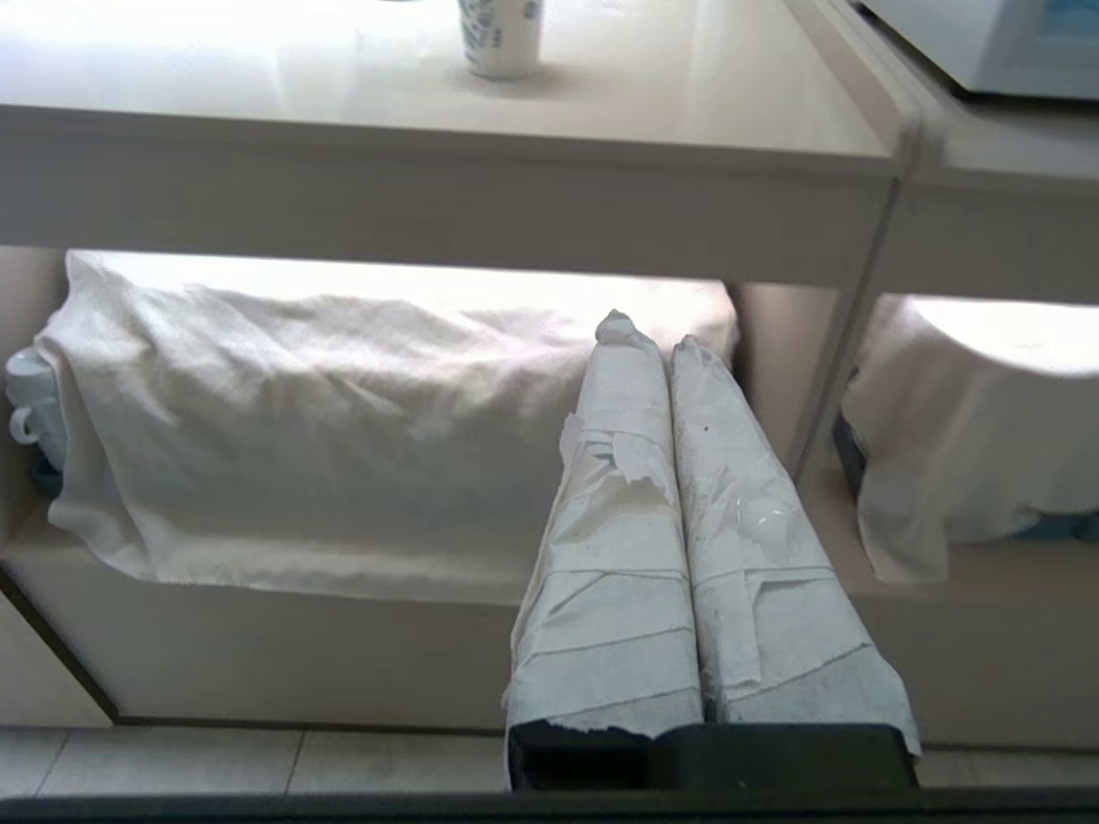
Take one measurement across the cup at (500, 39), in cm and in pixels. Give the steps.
Real size ≈ 5.4 cm
Endpoints: (464, 39), (539, 39)
Size in the image = 539 - 464 = 75 px
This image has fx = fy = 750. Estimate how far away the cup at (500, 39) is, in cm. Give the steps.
Depth = focal length × real size / size in the image = 750 × 5.4 / 75 = 54.0 cm
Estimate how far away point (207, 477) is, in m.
0.819
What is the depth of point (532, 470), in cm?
80.0
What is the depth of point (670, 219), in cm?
51.4
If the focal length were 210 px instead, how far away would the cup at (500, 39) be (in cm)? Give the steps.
Depth = focal length × real size / size in the image = 210 × 5.4 / 75 = 15.1 cm
